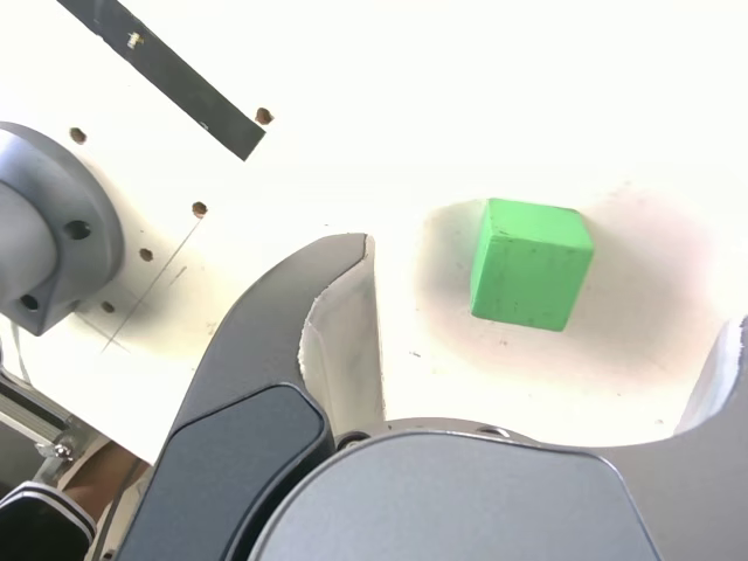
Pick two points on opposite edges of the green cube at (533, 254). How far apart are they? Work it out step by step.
Actual span ≈ 5.3 cm
Endpoints: (522, 324), (542, 205)
Apparent span = √((542 - 522)² + (324 - 205)²) = 121 px
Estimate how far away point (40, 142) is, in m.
0.232
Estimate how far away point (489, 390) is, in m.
0.268
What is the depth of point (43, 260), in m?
0.240
